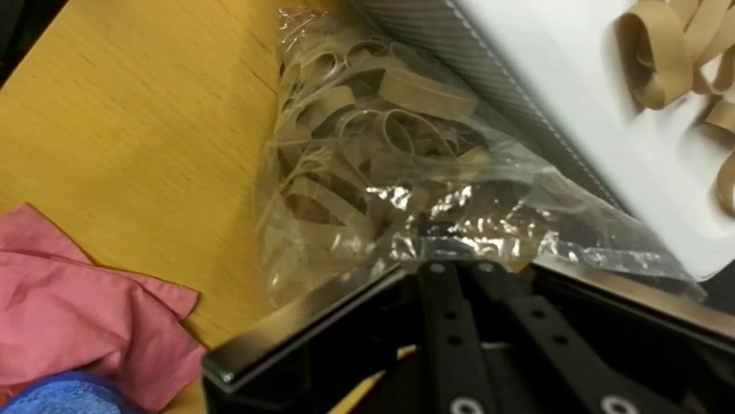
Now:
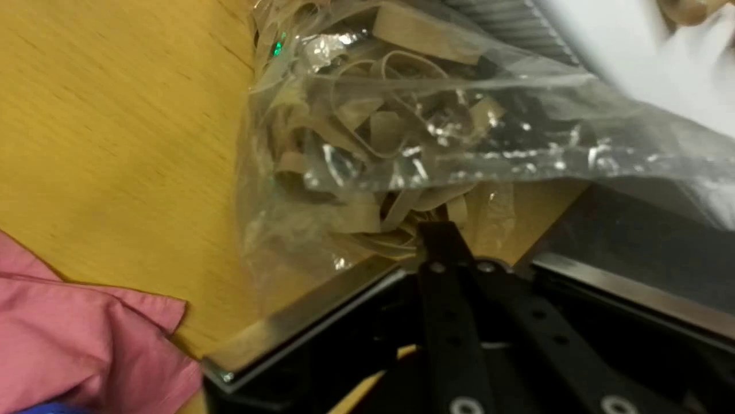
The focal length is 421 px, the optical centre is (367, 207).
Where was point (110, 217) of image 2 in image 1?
[139, 212]
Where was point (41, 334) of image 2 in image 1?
[71, 310]
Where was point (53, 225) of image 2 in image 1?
[89, 215]
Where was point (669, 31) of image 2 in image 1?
[636, 111]
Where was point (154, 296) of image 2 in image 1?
[171, 285]
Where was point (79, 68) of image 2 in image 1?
[125, 83]
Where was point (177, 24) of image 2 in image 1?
[213, 50]
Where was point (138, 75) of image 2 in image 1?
[175, 92]
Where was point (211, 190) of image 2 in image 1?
[229, 195]
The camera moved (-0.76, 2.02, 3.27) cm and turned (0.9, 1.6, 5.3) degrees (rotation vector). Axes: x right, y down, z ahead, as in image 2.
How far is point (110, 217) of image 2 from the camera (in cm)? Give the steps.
Match in image 1: (139, 212)
Lens distortion: small
Corrected for the turn = (139, 212) rotated by (-0.9, -1.6, -5.3) degrees = (125, 241)
Shift in y = 241 − 217 = 24 px
Pixels from centre = 241 − 207 = 34 px
Depth = (focal length × move down − pixels from centre × move ahead) ÷ shift = (421 × 2.02 − 34 × 3.27) ÷ 24 = (850.42 − 111.18) ÷ 24 = 739.24 ÷ 24 = 30.8 cm
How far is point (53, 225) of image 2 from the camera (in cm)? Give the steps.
Match in image 1: (89, 215)
Lens distortion: small
Corrected for the turn = (89, 215) rotated by (-0.9, -1.6, -5.3) degrees = (74, 249)
Shift in y = 249 − 225 = 24 px
Pixels from centre = 249 − 207 = 42 px
Depth = (focal length × move down − pixels from centre × move ahead) ÷ shift = (421 × 2.02 − 42 × 3.27) ÷ 24 = (850.42 − 137.34) ÷ 24 = 713.08 ÷ 24 = 29.7 cm
